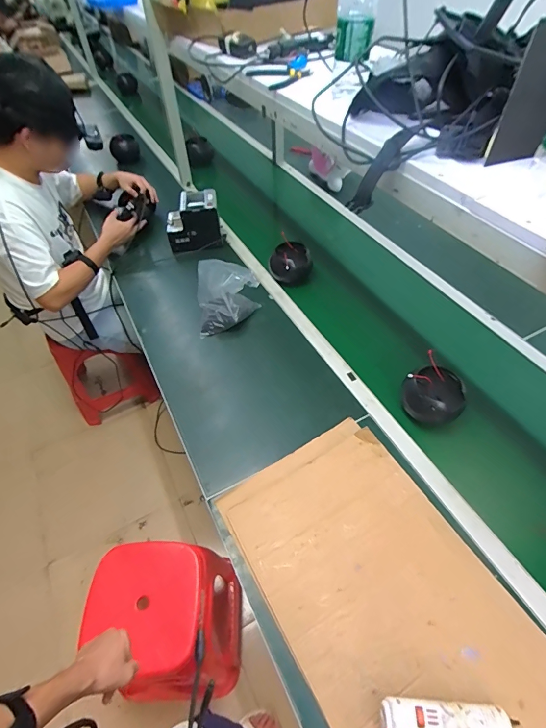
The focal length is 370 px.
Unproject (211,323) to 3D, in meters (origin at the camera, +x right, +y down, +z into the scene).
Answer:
(-0.167, -0.110, 1.012)

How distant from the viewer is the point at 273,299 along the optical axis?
3.645 ft

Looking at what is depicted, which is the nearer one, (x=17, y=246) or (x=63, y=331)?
(x=17, y=246)

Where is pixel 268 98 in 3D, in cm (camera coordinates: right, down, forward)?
(-1.0, -56.9, 80.0)

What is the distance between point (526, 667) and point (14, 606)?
1.523m

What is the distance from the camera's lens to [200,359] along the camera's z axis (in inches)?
38.54

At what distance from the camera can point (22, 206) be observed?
1087 millimetres

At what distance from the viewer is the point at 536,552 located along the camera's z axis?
993 millimetres

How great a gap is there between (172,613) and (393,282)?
148.9 cm

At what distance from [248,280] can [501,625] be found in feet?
2.929

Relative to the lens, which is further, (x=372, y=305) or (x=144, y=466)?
(x=144, y=466)

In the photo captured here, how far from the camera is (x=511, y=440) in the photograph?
107.2cm

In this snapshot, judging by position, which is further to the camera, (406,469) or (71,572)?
(71,572)

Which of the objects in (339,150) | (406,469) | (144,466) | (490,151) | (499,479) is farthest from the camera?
(144,466)

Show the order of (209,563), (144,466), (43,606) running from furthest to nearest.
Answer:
(144,466), (43,606), (209,563)

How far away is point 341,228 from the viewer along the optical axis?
5.886 feet

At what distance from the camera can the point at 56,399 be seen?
1.740 meters

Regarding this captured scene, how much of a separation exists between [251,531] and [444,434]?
785 millimetres

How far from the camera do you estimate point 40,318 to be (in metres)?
1.283

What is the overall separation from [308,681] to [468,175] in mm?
766

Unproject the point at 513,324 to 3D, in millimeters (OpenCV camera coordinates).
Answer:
(707, -117, 1097)

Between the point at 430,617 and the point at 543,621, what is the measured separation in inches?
6.80

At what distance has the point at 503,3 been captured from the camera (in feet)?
1.521
